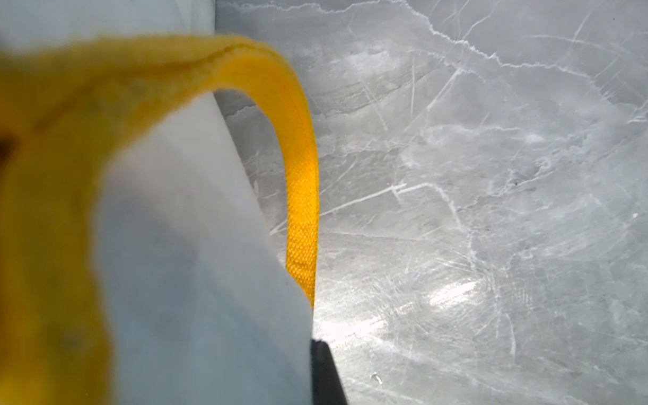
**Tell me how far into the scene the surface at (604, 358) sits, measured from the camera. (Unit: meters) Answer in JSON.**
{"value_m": 0.250}

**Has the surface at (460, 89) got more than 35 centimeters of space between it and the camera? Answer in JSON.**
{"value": false}

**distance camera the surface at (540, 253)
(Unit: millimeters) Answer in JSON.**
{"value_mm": 235}

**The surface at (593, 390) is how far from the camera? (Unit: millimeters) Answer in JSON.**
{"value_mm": 255}

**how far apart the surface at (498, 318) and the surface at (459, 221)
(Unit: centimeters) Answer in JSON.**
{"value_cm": 6.6}

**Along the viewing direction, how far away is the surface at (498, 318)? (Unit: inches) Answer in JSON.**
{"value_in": 9.7}

